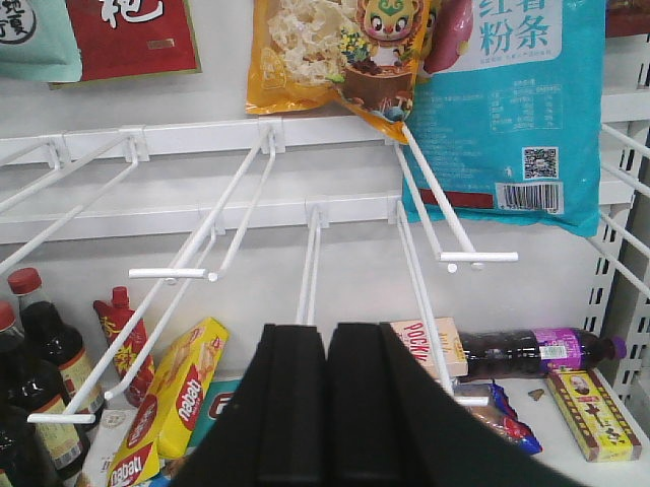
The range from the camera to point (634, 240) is 0.512 m.
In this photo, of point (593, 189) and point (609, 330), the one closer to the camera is point (593, 189).
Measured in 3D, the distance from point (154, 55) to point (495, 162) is 0.336 m.
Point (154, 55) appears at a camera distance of 0.475 m.
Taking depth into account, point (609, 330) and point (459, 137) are 0.433 m apart.
